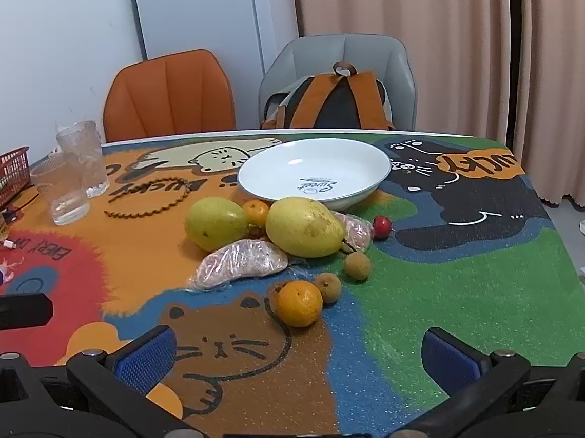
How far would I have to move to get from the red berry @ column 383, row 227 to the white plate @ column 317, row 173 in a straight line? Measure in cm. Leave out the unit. 18.3
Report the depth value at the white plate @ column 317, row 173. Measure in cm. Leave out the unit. 56.3
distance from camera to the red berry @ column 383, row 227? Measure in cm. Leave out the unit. 41.4
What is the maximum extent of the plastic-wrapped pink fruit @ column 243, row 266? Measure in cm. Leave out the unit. 9.2
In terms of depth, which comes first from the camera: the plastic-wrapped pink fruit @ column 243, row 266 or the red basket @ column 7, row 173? plastic-wrapped pink fruit
